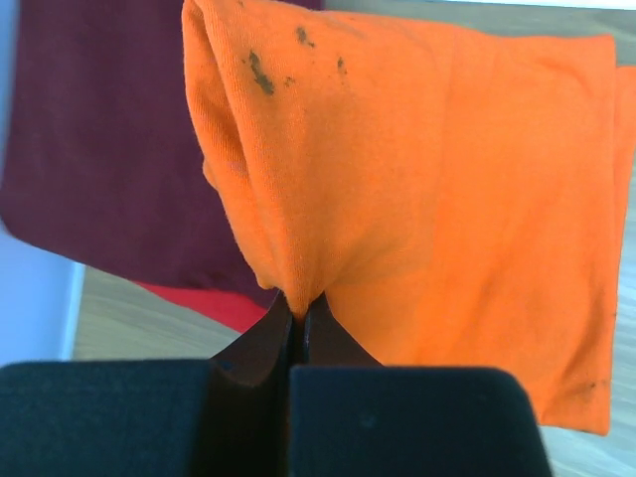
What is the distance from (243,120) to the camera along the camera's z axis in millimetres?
109

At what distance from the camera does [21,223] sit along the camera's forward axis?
287 millimetres

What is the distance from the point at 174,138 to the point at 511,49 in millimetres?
218

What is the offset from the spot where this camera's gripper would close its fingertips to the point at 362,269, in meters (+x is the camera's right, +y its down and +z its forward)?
(0.023, -0.008, 0.003)

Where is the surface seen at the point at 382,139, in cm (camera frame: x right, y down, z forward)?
(2.3, -3.9, 14.8)

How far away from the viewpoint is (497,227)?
0.206 m

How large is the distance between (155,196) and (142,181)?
1.6 cm

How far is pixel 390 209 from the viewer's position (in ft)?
0.502

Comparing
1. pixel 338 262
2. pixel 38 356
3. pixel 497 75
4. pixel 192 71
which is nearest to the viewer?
pixel 192 71

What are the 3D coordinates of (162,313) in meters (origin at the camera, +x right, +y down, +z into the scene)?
(-0.130, 0.058, 0.319)

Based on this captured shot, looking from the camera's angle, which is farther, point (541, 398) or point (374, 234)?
point (541, 398)

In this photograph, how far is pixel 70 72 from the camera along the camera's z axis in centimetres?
28.6

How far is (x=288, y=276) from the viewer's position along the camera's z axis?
0.117 m

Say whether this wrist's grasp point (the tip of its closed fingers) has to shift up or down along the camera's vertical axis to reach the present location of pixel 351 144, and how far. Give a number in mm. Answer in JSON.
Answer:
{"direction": "up", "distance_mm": 53}

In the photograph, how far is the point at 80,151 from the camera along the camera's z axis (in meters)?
0.287

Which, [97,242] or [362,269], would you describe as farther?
[97,242]

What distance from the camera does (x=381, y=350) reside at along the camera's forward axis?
16.9cm

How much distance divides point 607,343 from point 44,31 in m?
0.420

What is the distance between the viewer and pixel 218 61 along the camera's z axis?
107mm

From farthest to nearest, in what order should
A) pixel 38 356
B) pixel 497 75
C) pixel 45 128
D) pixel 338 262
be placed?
1. pixel 38 356
2. pixel 45 128
3. pixel 497 75
4. pixel 338 262

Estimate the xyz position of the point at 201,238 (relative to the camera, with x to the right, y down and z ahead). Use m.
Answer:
(-0.082, -0.003, 0.267)

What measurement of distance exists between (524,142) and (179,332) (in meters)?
0.278

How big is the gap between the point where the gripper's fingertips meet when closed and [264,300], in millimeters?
116

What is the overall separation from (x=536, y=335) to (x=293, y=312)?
6.34 inches

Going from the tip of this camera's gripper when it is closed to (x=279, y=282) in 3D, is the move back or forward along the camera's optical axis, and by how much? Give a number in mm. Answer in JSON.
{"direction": "back", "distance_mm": 28}

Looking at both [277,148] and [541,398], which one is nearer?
[277,148]

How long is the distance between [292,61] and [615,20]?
0.208m
